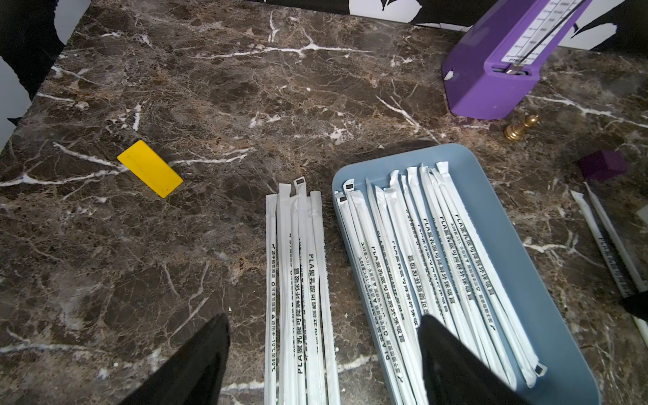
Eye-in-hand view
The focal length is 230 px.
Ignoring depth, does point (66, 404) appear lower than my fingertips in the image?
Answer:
Yes.
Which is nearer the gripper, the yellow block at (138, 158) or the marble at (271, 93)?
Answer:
The closer one is the yellow block.
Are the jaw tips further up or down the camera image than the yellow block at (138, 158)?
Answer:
The jaw tips are further down in the camera image.
